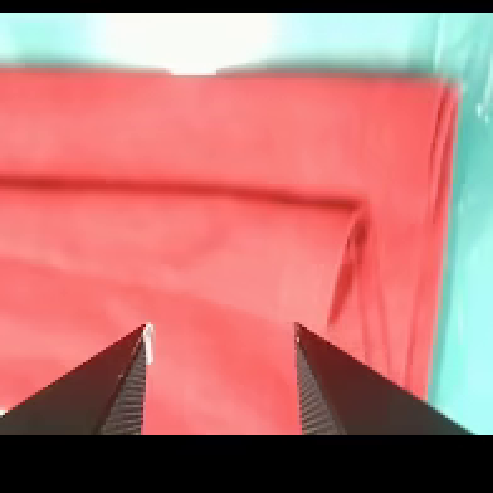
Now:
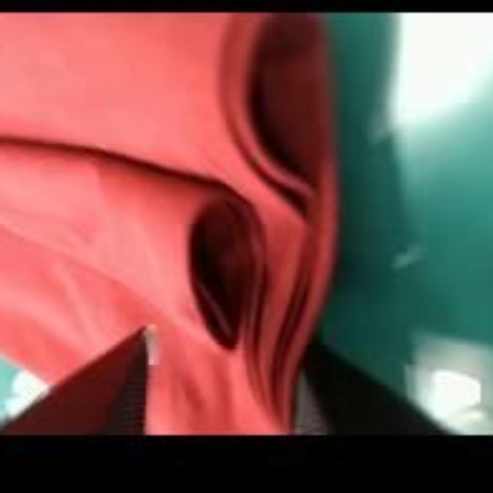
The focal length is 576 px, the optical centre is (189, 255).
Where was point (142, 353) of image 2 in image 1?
on the gripper
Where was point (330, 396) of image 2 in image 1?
on the gripper
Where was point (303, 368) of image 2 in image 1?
on the gripper
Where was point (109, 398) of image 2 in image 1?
on the gripper
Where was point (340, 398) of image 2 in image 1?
on the gripper
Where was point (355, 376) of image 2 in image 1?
on the gripper
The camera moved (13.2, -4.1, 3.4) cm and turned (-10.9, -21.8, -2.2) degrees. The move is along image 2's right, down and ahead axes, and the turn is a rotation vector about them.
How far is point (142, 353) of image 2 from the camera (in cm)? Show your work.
Same point in image 1: it moves with the camera, so can't triangulate
Depth ≈ 14.5 cm
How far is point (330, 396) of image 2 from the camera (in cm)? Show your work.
Same point in image 1: it moves with the camera, so can't triangulate
Depth ≈ 12.1 cm
